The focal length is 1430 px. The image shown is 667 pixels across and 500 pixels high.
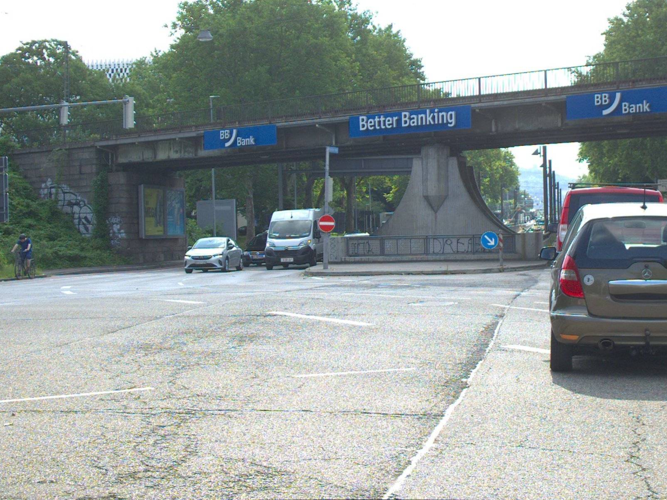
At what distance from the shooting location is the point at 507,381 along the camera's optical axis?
13732 millimetres

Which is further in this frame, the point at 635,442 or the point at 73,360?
the point at 73,360

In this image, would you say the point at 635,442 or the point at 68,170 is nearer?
the point at 635,442

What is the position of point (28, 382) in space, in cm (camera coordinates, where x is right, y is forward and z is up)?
(-295, 1390, -128)

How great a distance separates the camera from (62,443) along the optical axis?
33.8 ft

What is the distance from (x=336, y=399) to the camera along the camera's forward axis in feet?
41.2

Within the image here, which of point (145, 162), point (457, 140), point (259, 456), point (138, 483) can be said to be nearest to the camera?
point (138, 483)

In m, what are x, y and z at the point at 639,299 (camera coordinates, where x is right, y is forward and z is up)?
(2.84, 13.20, -0.46)

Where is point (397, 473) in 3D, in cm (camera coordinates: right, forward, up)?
(41, 916, -143)

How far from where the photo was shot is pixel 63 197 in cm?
7657

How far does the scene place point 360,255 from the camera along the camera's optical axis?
57533 mm

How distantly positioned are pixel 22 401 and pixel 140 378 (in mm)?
1712

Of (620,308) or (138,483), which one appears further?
(620,308)

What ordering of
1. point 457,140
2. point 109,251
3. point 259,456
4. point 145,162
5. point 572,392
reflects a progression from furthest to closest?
point 145,162, point 109,251, point 457,140, point 572,392, point 259,456

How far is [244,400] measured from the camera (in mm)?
12557

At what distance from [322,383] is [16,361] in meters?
4.02

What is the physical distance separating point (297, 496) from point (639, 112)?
45.1m

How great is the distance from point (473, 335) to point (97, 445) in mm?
8539

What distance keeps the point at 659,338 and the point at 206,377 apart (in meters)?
4.48

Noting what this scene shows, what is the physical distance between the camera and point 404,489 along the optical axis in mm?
8635

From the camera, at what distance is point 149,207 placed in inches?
2945

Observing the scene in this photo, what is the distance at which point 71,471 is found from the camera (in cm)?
937

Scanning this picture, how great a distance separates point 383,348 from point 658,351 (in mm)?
4291
